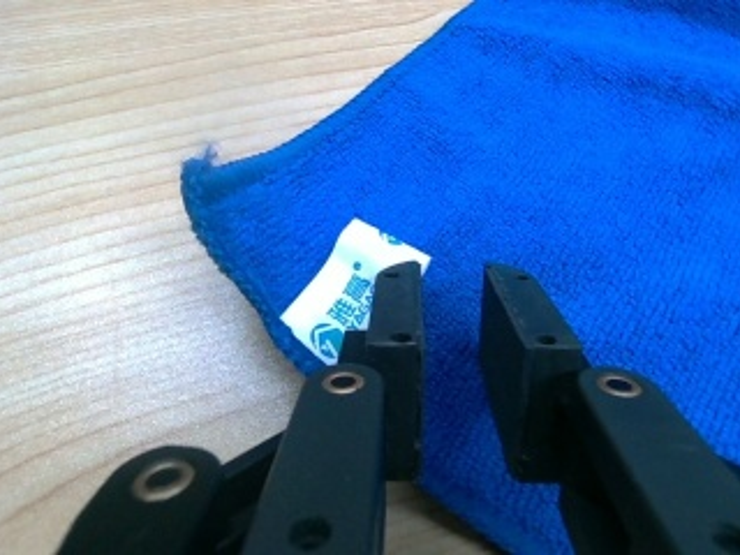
foreground pick, the point at (280, 204) vs the point at (410, 84): The point at (280, 204).
label position in the image: (345, 287)
cloth position in the image: (662, 174)
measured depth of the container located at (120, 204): Not in this picture.
the point at (660, 264) depth: 0.111 m.
